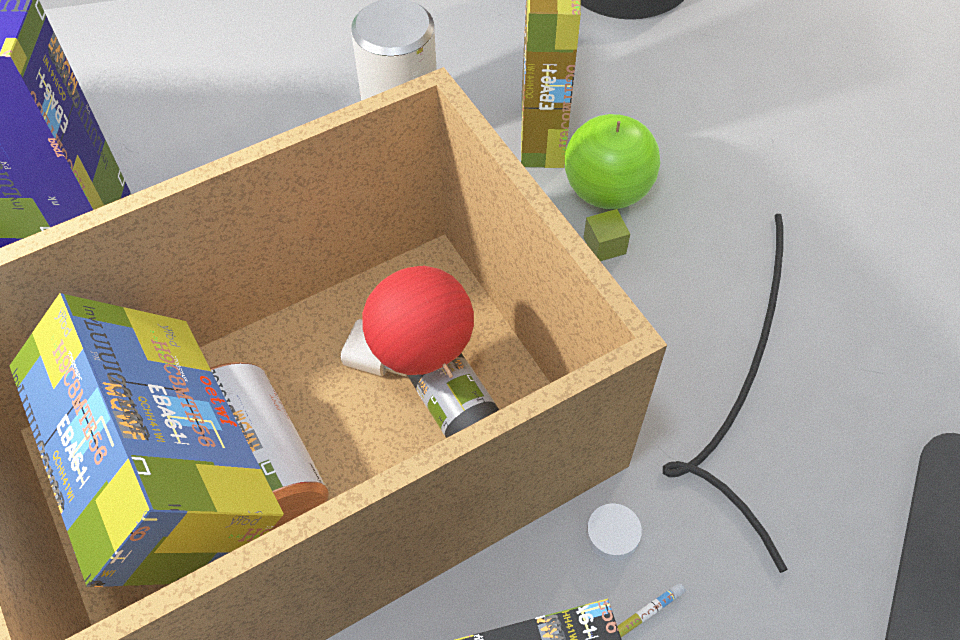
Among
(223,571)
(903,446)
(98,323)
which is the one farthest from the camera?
(903,446)

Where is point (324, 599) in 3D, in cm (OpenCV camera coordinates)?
(-9.2, 16.4, 56.6)

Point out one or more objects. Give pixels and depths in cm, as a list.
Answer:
- cube (606, 235): 76.7 cm
- box (548, 80): 75.3 cm

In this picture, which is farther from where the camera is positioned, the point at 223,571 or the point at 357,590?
the point at 357,590

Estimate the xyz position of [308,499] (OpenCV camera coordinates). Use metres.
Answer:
(-0.111, 0.116, 0.622)

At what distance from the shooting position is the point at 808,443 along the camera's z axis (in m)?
0.70

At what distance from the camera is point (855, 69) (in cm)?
90.5

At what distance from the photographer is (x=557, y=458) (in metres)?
0.59

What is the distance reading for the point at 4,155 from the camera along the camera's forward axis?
687 millimetres

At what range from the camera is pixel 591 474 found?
0.66 meters

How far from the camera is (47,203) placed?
73.3 centimetres

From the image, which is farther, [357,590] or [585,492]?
[585,492]

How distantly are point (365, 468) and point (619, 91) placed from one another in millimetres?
432

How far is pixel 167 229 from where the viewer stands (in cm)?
62.7

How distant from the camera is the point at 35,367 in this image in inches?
22.83

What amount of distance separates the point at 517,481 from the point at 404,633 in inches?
5.27

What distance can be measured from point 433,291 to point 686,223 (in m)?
0.28

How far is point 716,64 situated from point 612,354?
47.4cm
